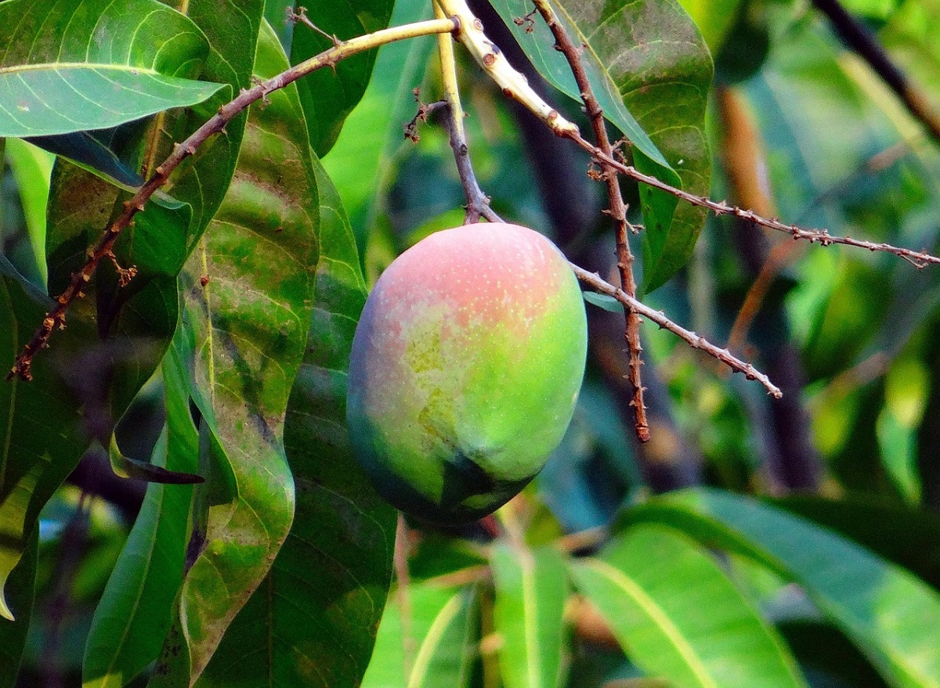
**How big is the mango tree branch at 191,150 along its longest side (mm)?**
191 millimeters end to end.

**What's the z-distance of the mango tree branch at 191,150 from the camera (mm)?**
Depth: 557 millimeters.

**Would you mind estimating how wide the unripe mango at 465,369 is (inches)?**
Something like 3.1 inches.

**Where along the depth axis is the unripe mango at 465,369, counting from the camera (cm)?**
Around 56.9 centimeters.

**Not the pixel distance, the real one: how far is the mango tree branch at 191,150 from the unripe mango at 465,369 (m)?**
Somewhere around 0.116 meters.

